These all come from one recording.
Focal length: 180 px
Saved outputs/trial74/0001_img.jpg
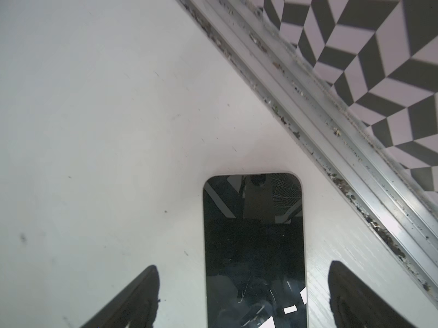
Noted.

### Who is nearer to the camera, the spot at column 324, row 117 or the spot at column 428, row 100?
spot at column 428, row 100

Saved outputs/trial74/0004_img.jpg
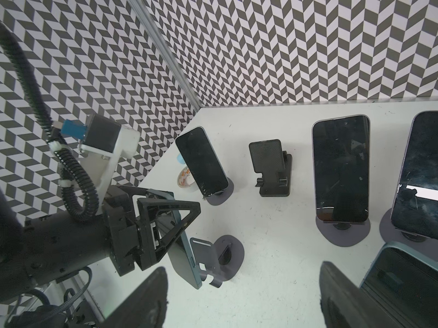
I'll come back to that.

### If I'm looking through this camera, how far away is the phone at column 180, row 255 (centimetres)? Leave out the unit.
25.3

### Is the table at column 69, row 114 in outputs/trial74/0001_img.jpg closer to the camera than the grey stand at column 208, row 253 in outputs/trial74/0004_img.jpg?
Yep.

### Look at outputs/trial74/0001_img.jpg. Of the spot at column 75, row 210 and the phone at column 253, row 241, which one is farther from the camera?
spot at column 75, row 210

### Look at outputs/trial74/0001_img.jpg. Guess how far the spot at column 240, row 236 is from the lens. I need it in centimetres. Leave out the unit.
13.0

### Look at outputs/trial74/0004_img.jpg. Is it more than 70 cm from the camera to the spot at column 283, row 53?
Nope.

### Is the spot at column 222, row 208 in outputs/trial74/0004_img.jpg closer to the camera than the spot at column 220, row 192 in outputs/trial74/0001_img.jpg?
Nope.

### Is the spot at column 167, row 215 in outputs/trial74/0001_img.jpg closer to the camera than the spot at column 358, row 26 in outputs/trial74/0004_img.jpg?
Yep.

